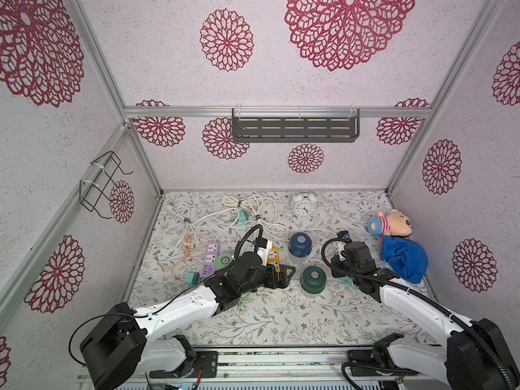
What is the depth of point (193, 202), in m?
1.19
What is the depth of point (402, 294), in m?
0.55
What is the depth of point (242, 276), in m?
0.61
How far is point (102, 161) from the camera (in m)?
0.81
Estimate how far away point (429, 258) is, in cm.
101.7
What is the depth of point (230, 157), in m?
1.14
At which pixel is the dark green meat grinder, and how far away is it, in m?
(312, 281), 0.820 m
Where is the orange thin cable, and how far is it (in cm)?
(194, 241), 104.6 cm
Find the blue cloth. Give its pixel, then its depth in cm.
(407, 256), 94.2 cm
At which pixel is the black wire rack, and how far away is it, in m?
(101, 189), 0.783 m
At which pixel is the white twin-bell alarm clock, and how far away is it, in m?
(304, 207), 1.084 m
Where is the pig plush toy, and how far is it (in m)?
(395, 222), 1.011 m
